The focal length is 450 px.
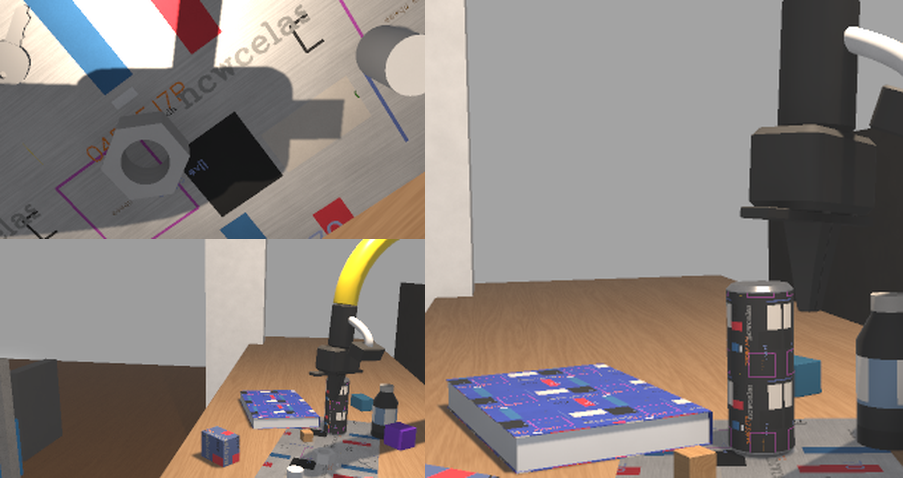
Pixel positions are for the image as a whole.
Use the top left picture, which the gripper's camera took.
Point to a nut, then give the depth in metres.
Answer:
(139, 175), 0.236 metres

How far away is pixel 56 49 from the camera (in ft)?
0.733

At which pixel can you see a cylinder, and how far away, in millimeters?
[401,59], 203 millimeters

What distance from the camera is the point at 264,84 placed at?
23.8 cm

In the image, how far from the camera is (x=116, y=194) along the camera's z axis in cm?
25.1

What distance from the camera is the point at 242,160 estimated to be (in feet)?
0.822

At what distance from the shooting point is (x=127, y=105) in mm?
235

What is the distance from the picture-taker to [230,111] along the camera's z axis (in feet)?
0.790

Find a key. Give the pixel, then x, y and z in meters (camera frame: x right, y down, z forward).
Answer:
[10,52], at (-0.098, -0.032, 0.219)

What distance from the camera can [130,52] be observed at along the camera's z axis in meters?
0.227

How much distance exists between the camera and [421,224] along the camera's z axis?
27.4 cm
